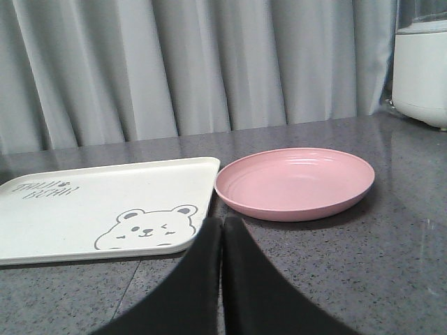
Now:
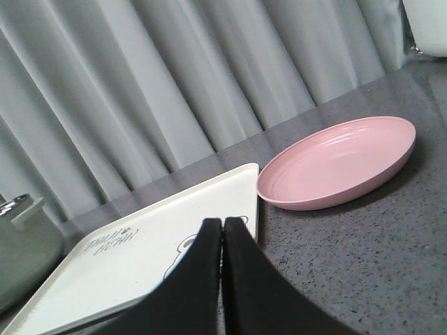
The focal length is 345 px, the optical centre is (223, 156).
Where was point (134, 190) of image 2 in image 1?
[82, 147]
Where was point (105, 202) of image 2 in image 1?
[46, 149]
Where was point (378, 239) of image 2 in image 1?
[316, 264]
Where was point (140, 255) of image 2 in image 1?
[75, 213]
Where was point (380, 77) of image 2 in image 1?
[351, 117]
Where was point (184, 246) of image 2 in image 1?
[125, 217]
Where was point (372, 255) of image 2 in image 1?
[307, 277]
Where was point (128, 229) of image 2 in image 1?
[68, 183]
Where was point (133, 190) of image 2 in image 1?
[81, 146]
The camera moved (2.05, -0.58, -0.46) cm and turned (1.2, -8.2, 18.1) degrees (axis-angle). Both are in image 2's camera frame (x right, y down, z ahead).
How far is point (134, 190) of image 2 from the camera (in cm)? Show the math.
Same point in image 1: (82, 147)
Lens distortion: small
With the camera's turn undone = (82, 147) rotated by (-1.2, 8.2, -18.1) degrees = (141, 189)
Parallax in x = 141 - 134 = 7 px, too small to triangulate
Depth by eye: about 89.1 cm
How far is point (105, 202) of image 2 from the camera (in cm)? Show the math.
Same point in image 1: (46, 149)
Lens distortion: small
With the camera's turn undone = (46, 149) rotated by (-1.2, 8.2, -18.1) degrees = (111, 201)
Parallax in x = 111 - 105 = 6 px, too small to triangulate
Depth by eye: about 93.1 cm
